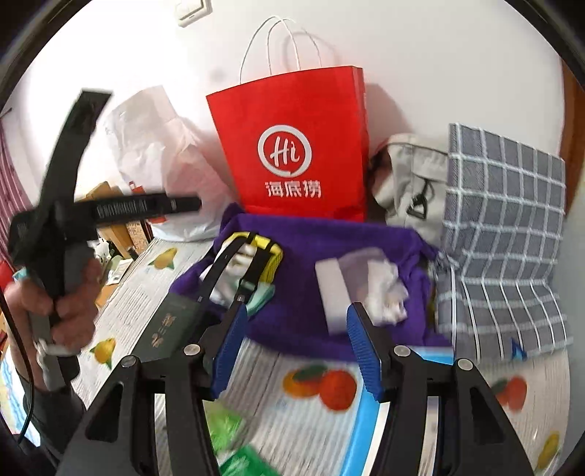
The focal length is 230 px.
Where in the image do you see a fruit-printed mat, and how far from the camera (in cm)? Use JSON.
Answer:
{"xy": [314, 381], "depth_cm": 22.5}

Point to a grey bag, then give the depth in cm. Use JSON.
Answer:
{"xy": [413, 182], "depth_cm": 29.8}

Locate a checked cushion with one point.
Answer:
(501, 227)

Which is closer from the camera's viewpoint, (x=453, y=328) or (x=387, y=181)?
(x=453, y=328)

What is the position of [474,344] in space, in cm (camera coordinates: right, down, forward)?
(20.5, 11.0, 18.4)

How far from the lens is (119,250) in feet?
2.670

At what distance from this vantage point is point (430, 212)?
0.293 metres

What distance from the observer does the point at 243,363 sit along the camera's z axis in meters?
0.253

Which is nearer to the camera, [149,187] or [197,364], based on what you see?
[197,364]

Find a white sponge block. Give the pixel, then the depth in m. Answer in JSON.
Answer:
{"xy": [331, 289], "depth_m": 0.252}

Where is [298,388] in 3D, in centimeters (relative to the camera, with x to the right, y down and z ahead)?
(0.1, 15.8, 22.2)

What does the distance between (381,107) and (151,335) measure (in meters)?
0.502

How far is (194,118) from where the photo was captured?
0.428 meters

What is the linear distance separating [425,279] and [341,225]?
161 mm

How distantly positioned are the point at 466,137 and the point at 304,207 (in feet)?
0.903

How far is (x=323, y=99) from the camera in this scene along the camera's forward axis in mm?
246

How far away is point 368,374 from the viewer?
0.247 ft

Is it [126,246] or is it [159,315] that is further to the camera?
[126,246]

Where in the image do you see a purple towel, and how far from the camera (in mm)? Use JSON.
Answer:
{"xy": [300, 249], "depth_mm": 377}

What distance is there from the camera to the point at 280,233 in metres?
0.398

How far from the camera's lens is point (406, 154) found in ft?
0.911

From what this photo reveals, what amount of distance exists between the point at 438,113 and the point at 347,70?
210mm
